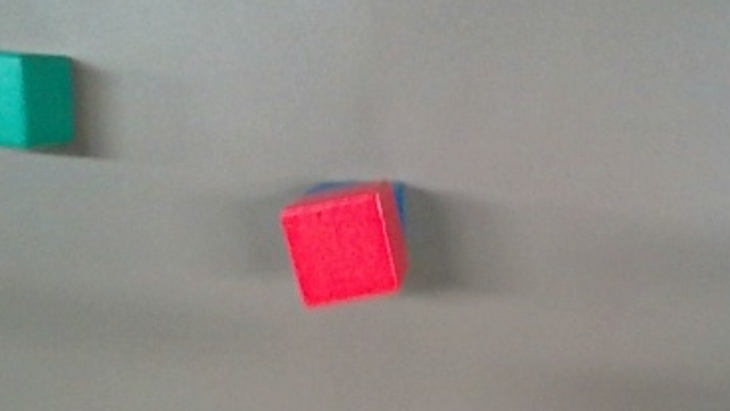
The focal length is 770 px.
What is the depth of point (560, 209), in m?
0.449
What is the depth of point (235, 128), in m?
0.443
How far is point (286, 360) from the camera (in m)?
0.482
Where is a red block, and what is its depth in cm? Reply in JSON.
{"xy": [348, 245], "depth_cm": 36.7}
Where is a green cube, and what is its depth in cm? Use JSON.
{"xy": [6, 100], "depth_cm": 39.5}
